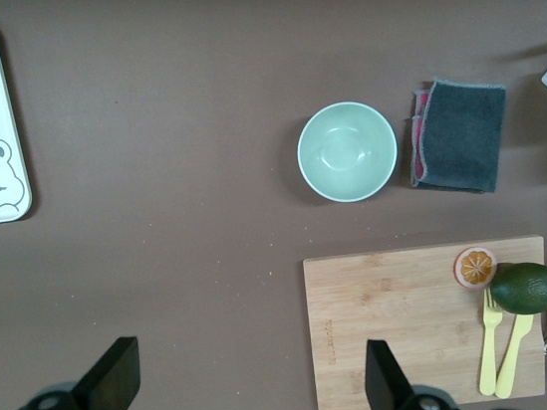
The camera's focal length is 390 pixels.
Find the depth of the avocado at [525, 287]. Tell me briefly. Around 0.461 meters.
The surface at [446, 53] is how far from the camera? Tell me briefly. Its depth is about 0.496 meters.
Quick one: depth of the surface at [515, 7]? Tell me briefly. Its depth is about 0.487 meters.
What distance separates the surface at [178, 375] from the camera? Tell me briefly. 0.565 meters.
